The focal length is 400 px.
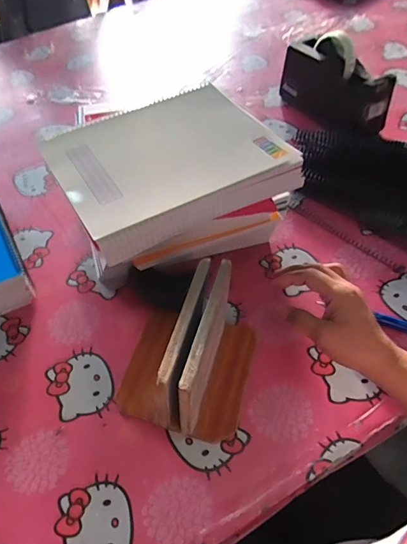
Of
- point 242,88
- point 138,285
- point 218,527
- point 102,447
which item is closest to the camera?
point 218,527

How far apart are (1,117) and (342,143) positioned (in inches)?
25.57

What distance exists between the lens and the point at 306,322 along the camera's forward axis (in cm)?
40.3

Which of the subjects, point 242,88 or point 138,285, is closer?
point 138,285

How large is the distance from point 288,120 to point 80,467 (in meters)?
0.696

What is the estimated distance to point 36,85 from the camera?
0.906m

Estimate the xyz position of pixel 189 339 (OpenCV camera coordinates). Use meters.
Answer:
(-0.014, 0.063, 0.360)

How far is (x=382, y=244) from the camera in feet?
1.967

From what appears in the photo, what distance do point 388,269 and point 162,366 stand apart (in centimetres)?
37.6

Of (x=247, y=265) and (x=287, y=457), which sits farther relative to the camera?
(x=247, y=265)

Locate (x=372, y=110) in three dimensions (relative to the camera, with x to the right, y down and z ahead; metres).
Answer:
(0.268, -0.253, 0.731)

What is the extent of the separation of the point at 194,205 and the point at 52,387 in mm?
260

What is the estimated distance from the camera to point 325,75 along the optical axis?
76.4 cm

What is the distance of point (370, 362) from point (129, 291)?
0.301 m

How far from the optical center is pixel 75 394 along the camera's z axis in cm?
42.8

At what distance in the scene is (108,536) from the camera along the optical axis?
33.6cm

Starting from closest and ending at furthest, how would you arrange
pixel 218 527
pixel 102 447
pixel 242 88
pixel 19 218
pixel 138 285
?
pixel 218 527 → pixel 102 447 → pixel 138 285 → pixel 19 218 → pixel 242 88

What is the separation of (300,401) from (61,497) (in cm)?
27.3

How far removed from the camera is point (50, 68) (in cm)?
96.6

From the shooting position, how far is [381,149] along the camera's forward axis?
72.2cm

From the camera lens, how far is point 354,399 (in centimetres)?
44.5

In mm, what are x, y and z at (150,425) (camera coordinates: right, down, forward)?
(-57, 167, 408)

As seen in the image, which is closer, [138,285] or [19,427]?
[19,427]
